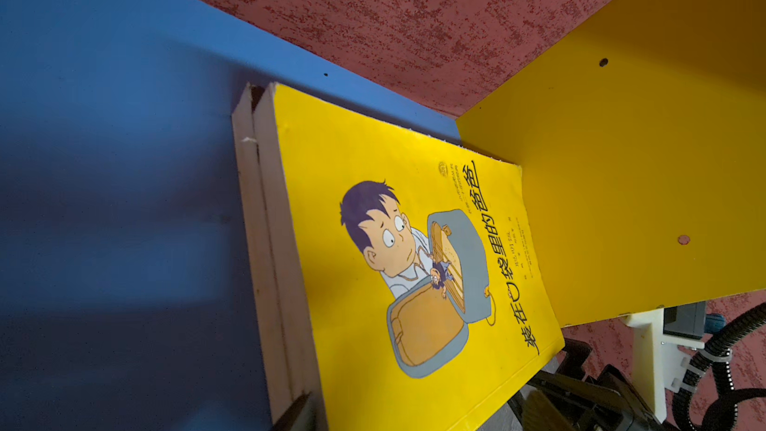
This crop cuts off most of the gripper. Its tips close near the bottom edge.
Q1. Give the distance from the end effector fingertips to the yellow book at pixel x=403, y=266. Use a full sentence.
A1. The separation between the fingertips and the yellow book at pixel x=403, y=266 measures 2.2 in.

